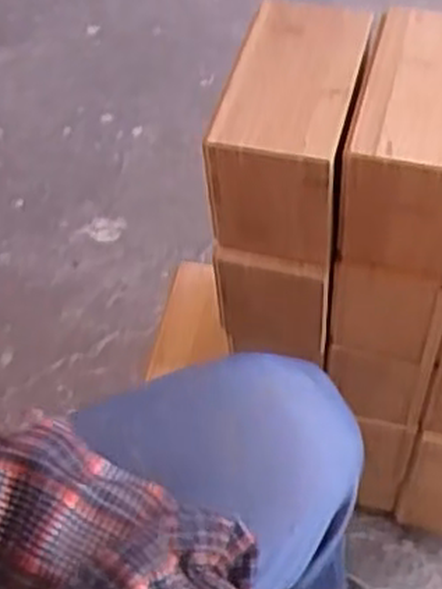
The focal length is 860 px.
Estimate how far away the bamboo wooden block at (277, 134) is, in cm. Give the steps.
Edges: (304, 4), (259, 255)
Real span ≈ 17.3 cm
Span in the image = √((304 - 259)² + (255 - 4)²) = 255 px
Distance from the camera = focal length × real span / span in the image = 860 × 17.3 / 255 = 58.3 cm
